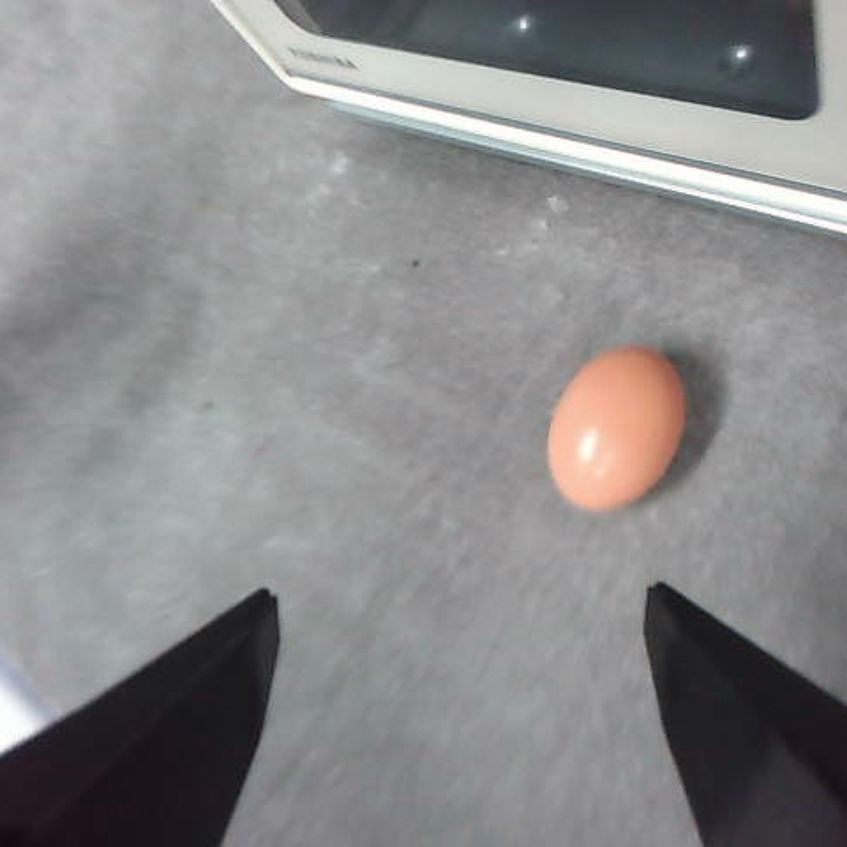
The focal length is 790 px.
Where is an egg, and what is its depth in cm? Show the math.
Pixel: (620, 410)
Endpoints: (577, 505), (654, 352)
Size in pixels = √((654 - 577)² + (505 - 352)²) = 171 px
Physical size ≈ 5.9 cm
Depth = focal length × physical size / size in pixels = 790 × 5.9 / 171 = 27.3 cm
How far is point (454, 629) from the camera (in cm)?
30.2
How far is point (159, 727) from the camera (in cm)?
8.4
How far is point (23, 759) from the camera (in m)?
0.076
